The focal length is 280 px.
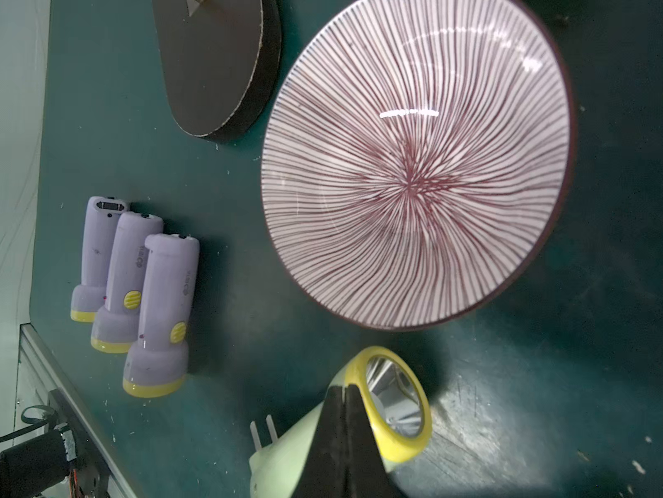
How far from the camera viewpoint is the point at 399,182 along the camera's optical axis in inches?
5.52

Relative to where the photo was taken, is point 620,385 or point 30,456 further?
point 30,456

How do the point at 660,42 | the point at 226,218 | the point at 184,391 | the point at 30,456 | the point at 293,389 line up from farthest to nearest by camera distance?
the point at 30,456 → the point at 184,391 → the point at 226,218 → the point at 293,389 → the point at 660,42

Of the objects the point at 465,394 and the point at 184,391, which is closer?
the point at 465,394

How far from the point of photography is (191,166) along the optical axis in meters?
0.264

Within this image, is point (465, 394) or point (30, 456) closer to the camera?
point (465, 394)

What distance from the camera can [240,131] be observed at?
21.9cm

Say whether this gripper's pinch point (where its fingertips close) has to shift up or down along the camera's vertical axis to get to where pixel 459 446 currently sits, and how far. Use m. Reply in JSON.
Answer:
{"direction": "down", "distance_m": 0.044}

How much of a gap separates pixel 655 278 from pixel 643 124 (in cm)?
5.6

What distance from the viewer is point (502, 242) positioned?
0.089 metres

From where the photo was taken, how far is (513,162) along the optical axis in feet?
0.333

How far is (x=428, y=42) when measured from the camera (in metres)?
0.114

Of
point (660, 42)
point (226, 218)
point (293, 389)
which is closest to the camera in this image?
point (660, 42)

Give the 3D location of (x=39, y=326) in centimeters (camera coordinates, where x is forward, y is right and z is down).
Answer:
(51.3, -51.6, 12.7)

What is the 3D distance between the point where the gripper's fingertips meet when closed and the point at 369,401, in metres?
0.018

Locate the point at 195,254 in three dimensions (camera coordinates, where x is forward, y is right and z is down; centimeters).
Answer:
(24.5, -11.7, 0.4)

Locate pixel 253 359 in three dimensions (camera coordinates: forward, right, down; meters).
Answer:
(0.221, -0.060, 0.080)

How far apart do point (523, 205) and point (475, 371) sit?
0.280 ft

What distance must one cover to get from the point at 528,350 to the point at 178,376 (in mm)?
260

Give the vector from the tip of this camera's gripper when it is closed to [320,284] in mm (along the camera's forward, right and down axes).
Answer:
(24, -8, -34)

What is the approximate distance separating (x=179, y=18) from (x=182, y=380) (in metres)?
0.294

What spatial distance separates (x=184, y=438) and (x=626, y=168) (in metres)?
0.364

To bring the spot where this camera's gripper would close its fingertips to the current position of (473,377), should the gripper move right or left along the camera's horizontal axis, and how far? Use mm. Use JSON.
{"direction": "right", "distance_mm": 66}

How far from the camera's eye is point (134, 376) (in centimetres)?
23.2

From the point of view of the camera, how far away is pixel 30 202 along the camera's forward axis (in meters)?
0.515

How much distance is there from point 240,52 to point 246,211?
106 millimetres

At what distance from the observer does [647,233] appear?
4.07 inches
